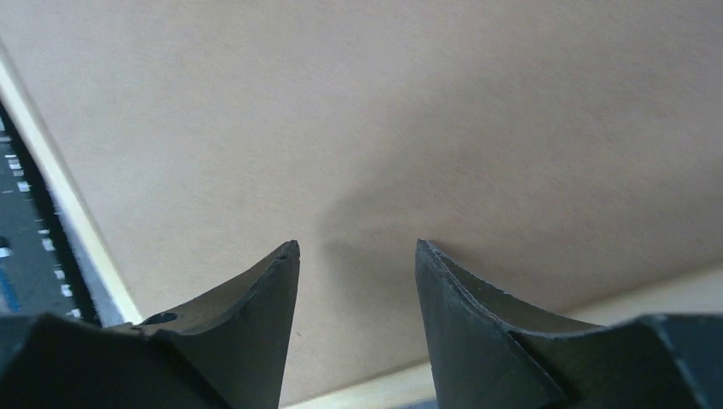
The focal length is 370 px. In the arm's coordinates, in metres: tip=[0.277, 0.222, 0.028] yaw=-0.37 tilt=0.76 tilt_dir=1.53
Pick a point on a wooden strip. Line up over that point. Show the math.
Wooden strip: pixel (16, 101)
Going straight down, the gripper lands at: (368, 237)
Error right in the image ≈ -0.228 m
Error up in the image ≈ 0.067 m
Image right, in the arm's axes = (cos(yaw), sin(yaw)) = (cos(-0.37), sin(-0.37)) = (0.932, -0.362)
Image up, in the arm's axes = (-sin(yaw), cos(yaw)) = (0.362, 0.932)
Move = error right × image right + error up × image up = -0.228 × (0.932, -0.362) + 0.067 × (0.362, 0.932) = (-0.188, 0.145) m
Target = tip + move = (0.277, 0.222) + (-0.188, 0.145) = (0.089, 0.367) m
Length of the move = √((-0.188)² + 0.145²) = 0.237 m
Lined up before moving (within 0.02 m)? 0.237 ≥ 0.02, so no
